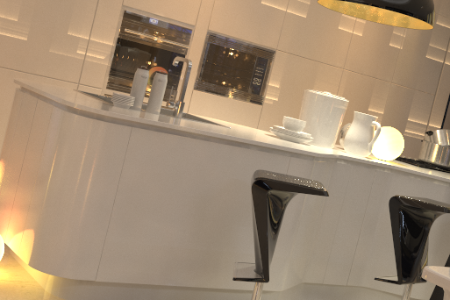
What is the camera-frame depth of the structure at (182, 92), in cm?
404.5
